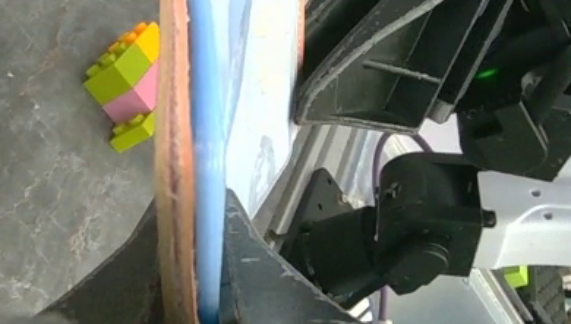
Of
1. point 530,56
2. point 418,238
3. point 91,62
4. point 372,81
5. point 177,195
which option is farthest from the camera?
point 418,238

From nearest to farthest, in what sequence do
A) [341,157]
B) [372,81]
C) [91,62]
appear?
1. [372,81]
2. [91,62]
3. [341,157]

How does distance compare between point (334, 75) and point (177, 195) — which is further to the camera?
point (334, 75)

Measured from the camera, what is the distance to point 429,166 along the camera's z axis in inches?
18.86

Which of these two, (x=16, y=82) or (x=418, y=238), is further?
(x=418, y=238)

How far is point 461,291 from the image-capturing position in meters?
0.816

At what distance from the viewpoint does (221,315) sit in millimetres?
80

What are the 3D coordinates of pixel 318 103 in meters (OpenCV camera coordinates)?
(0.010, -0.020, 0.212)

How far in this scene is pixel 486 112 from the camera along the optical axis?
1.164ft

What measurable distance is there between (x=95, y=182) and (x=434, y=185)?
23.6 centimetres

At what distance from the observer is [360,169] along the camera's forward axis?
69.0 centimetres

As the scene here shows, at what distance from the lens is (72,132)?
1.226 feet

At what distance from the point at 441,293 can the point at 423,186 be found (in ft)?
1.101

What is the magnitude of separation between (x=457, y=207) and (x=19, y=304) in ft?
0.948

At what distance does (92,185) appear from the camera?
1.227 feet

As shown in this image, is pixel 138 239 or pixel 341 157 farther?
pixel 341 157

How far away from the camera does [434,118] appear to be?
0.275 meters

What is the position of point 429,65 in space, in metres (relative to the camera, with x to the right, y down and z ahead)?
(0.056, -0.039, 0.258)

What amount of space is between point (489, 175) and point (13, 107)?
1.059 feet

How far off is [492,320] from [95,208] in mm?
642

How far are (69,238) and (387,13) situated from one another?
22.2 cm

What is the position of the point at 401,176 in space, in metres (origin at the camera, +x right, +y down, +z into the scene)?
(0.083, 0.010, 0.477)

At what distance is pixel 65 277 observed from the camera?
1.105 feet
